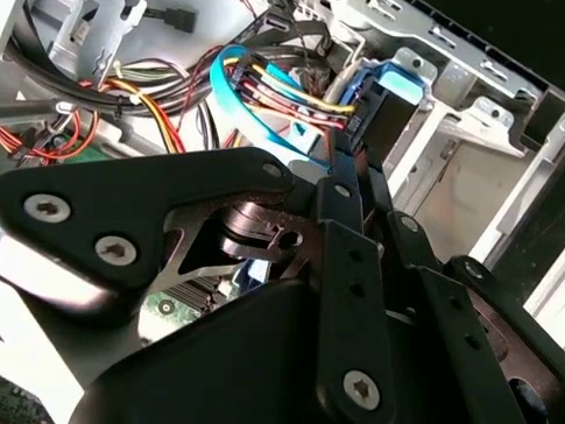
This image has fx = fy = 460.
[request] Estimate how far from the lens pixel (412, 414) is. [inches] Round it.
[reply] Estimated at 3 inches.
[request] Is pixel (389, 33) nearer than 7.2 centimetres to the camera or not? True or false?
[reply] False.
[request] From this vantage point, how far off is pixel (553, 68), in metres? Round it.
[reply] Approximately 0.15 metres.
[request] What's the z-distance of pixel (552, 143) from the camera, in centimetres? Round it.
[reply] Roughly 16 centimetres from the viewpoint.
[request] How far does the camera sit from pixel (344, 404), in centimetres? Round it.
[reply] Around 6 centimetres.
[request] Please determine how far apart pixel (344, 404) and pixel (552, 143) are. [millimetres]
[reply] ~145 millimetres
